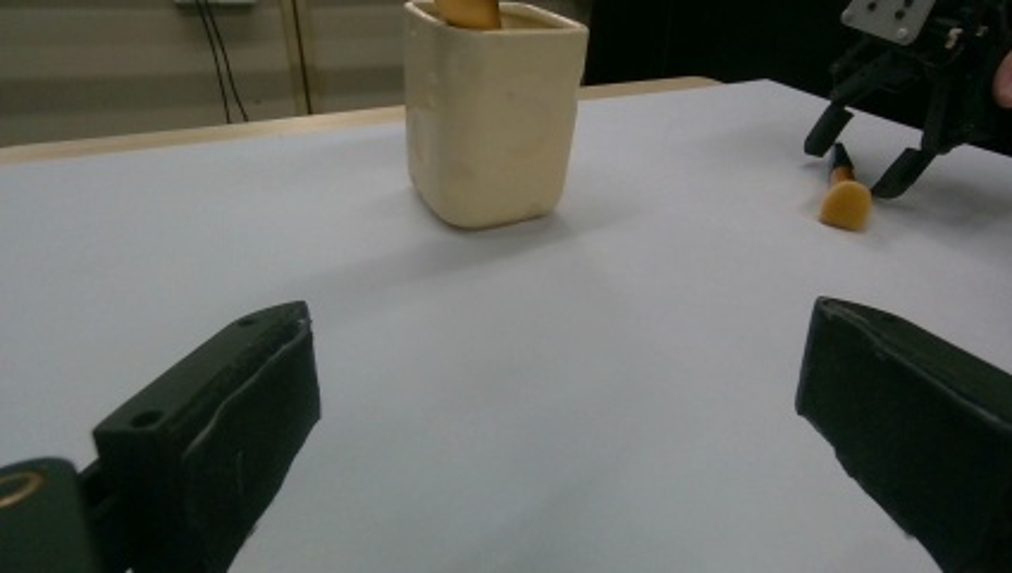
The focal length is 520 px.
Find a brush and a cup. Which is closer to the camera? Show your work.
Brush: at (846, 211), depth ~ 34.2 cm
Cup: at (490, 77), depth ~ 24.9 cm
Depths: 24.9 < 34.2
Closer to the camera: cup
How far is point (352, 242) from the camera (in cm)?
28.7
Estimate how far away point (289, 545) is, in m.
0.153
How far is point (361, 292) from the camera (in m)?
0.252
